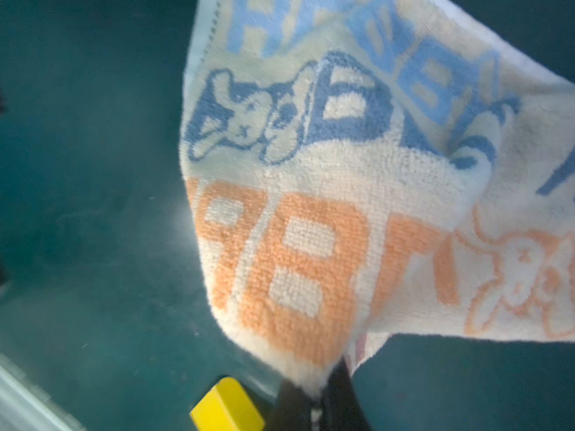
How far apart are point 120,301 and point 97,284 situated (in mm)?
25

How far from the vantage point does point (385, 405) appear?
194mm

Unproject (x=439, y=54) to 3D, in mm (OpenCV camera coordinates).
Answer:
(79, -78, 114)

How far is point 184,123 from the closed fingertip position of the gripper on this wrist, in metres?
0.13

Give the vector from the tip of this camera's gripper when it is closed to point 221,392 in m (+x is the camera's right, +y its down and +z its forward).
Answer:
(-0.064, 0.097, 0.126)

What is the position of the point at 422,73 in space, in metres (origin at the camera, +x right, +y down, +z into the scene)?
(0.069, -0.069, 0.115)

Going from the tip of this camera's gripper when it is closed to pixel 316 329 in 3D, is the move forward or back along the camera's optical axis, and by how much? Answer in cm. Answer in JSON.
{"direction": "back", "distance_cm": 2.4}

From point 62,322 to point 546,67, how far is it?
417 mm

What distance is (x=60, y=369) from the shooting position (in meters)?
0.28

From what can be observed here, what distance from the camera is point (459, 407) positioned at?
17.9 cm

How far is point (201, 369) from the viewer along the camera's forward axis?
0.758 ft

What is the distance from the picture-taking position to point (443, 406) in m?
0.18

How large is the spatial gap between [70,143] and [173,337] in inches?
6.68

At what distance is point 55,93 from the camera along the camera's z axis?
0.632 ft

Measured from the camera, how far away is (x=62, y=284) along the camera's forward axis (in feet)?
0.81

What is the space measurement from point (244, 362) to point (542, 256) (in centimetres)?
21.9

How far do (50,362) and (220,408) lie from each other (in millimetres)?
195

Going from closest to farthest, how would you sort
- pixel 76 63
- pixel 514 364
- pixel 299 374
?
pixel 299 374 → pixel 514 364 → pixel 76 63

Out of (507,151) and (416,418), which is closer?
(507,151)

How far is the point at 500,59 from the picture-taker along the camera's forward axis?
110 mm

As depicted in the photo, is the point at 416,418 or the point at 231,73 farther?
the point at 416,418

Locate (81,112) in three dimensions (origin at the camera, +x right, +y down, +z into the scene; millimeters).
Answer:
(-153, -73, 192)

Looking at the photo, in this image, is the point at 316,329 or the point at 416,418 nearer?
the point at 316,329

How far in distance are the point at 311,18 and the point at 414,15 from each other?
5.4cm

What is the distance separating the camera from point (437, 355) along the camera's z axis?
17.2 cm

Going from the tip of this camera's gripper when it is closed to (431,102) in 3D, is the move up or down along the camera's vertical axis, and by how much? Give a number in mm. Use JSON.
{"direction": "up", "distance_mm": 99}

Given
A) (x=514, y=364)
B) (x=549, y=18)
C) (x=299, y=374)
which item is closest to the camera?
(x=299, y=374)
